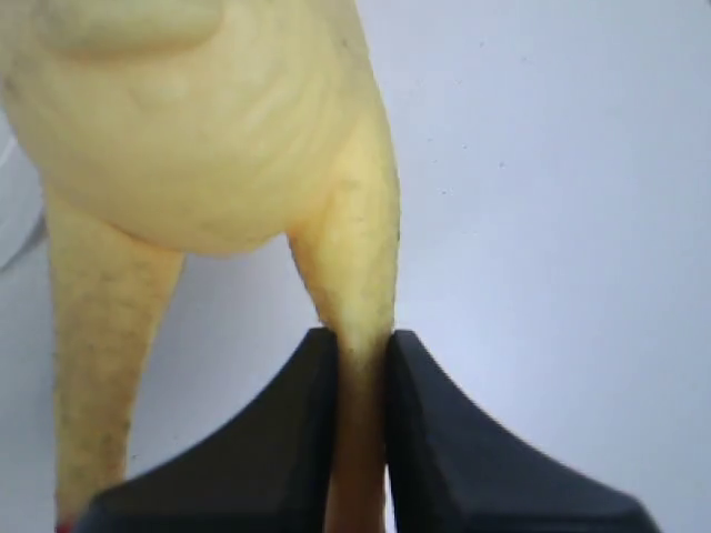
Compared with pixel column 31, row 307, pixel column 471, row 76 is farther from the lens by 1.6 inches.
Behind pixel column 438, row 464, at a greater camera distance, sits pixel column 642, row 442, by 8.4 inches.
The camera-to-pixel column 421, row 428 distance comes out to 3.0 inches.
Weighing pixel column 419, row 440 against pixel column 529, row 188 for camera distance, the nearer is pixel column 419, row 440.
